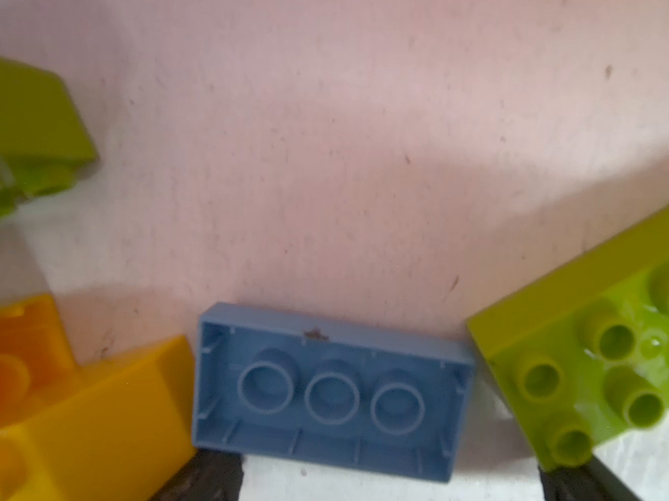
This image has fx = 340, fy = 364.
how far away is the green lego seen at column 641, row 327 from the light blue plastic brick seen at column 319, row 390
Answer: 7.3 cm
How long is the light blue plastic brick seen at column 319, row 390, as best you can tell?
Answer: 6.3 cm
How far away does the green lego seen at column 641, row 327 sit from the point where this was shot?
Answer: 7.2 cm
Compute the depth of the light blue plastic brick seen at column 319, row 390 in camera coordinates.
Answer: 8.3 cm
